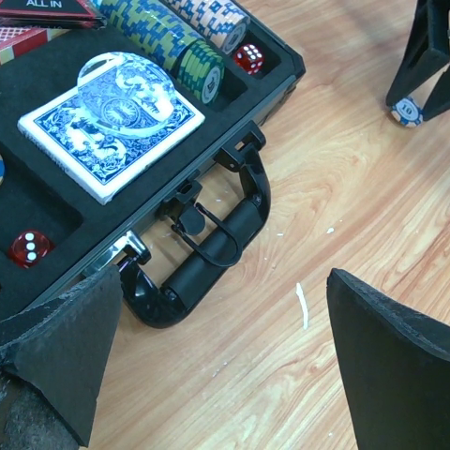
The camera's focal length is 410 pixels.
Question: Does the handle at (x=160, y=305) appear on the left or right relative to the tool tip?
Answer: left

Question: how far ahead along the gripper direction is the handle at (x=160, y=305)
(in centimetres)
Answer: I'd say 3.4 centimetres.

